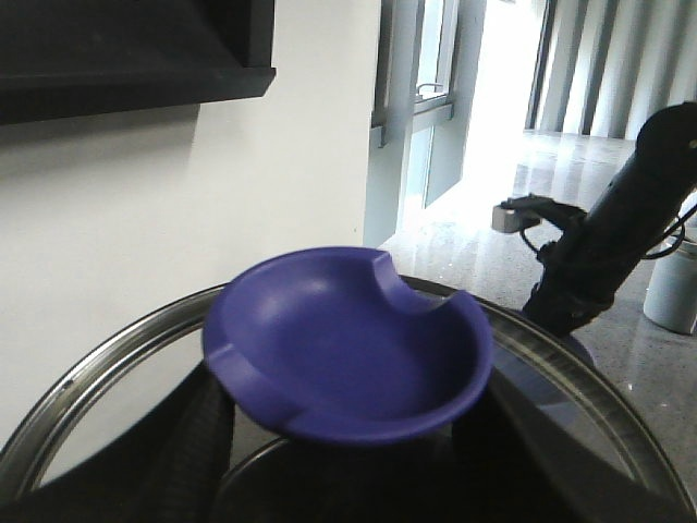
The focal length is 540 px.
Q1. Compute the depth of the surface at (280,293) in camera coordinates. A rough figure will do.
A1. Approximately 0.14 m.

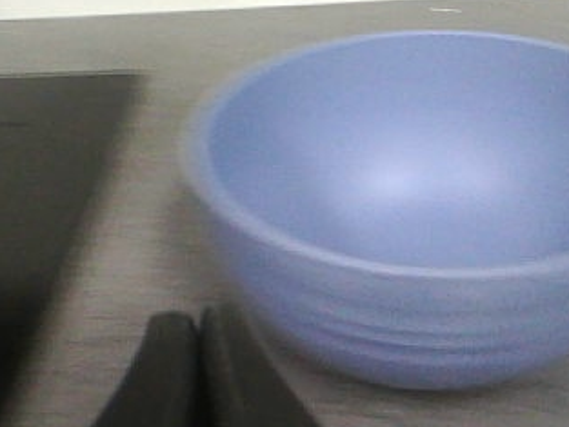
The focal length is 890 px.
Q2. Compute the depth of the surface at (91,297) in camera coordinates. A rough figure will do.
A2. Approximately 0.33 m.

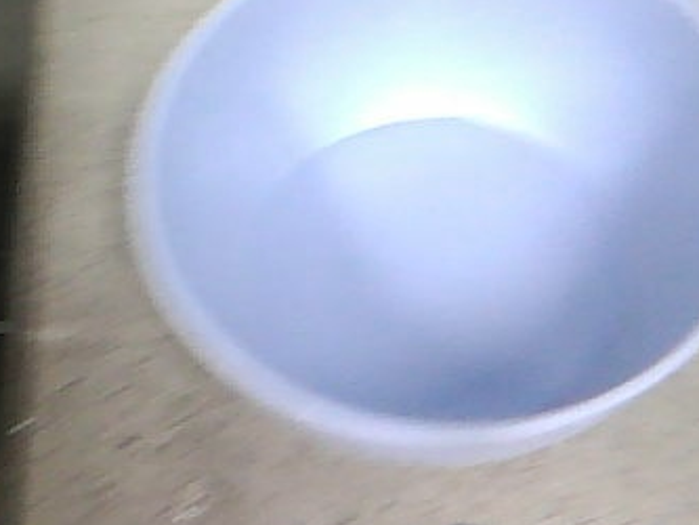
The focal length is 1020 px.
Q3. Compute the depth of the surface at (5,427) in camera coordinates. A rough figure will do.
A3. Approximately 0.29 m.

